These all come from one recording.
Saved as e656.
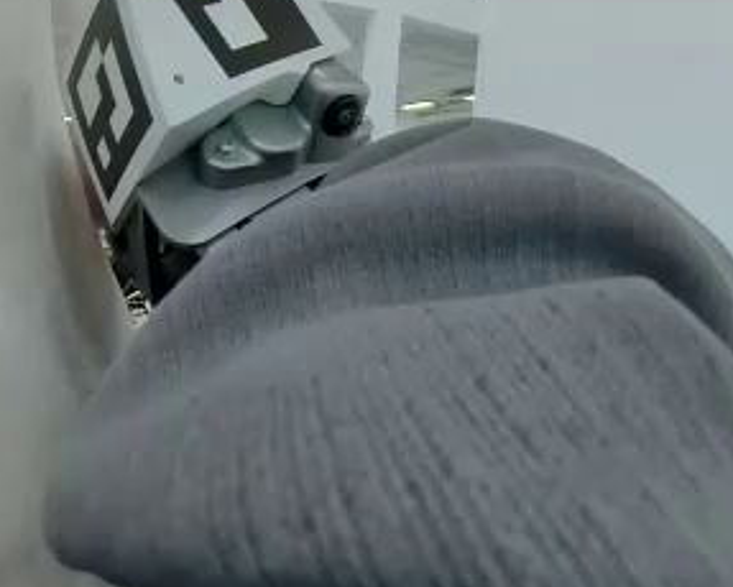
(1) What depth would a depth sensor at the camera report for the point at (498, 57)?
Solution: It's roughly 2.9 m from the lens.
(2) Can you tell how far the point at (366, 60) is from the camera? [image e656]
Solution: It's about 3.1 m away.
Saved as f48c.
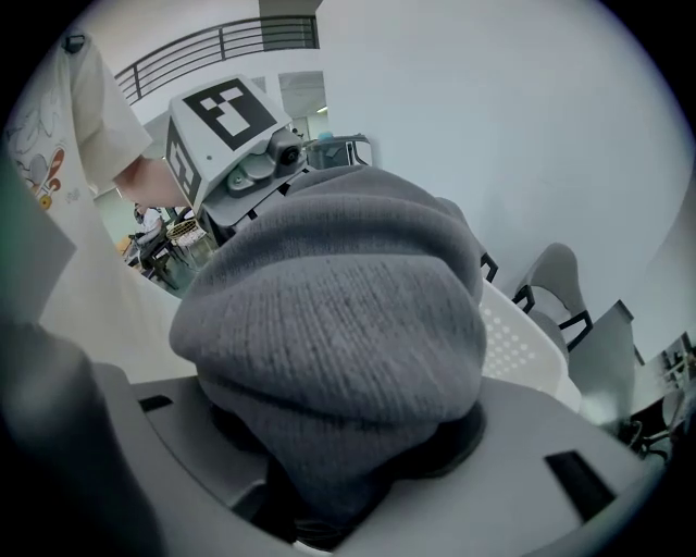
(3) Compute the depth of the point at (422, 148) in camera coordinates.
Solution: It's roughly 1.1 m from the lens.
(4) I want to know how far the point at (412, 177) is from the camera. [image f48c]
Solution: The camera is 1.4 m from the point at (412, 177).
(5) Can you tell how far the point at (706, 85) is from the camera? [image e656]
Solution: It's about 1.4 m away.
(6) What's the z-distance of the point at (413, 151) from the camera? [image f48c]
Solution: I'd say 1.2 m.
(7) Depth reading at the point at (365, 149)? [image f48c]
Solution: 1.6 m or so.
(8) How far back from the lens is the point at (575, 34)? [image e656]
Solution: I'd say 2.2 m.
